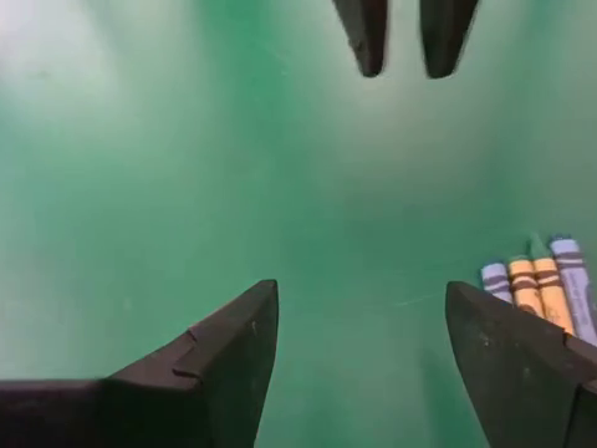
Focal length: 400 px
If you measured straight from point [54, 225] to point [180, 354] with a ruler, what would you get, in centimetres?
17.4 centimetres

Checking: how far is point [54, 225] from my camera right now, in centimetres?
20.7 centimetres

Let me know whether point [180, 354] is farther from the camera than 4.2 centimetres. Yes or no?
yes

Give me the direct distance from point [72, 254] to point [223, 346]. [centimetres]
15.6 centimetres

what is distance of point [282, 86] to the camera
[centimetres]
23.2 centimetres

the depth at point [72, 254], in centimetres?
19.4 centimetres

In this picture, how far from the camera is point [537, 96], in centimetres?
19.1 centimetres

